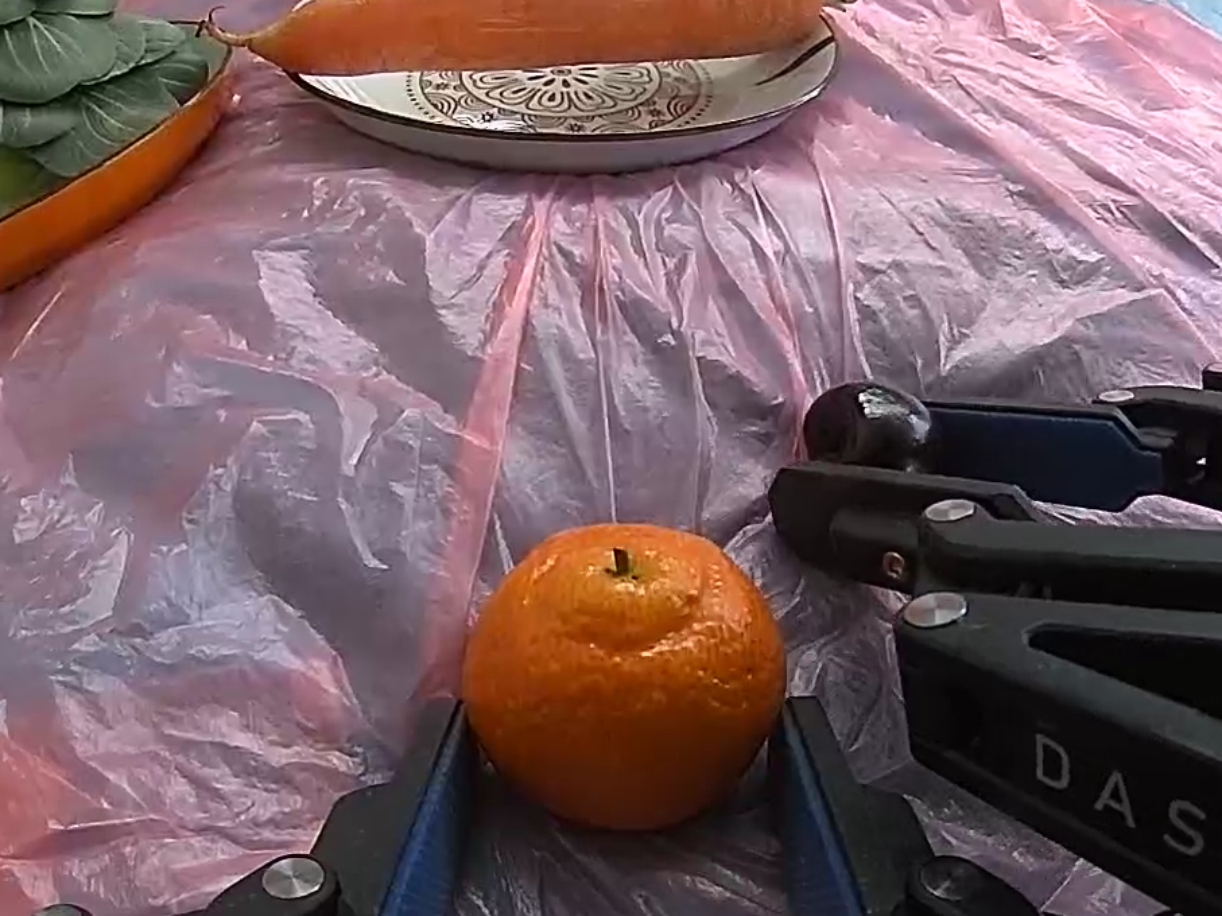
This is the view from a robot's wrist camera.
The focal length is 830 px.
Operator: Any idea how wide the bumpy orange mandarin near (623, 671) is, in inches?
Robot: 1.6 inches
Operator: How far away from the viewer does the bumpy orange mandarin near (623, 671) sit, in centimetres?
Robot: 9.8 centimetres
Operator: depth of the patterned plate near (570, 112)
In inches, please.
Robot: 8.9 inches
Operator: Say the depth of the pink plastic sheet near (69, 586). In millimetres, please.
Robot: 114 millimetres
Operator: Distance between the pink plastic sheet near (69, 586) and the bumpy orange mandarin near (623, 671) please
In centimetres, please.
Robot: 9.2 centimetres
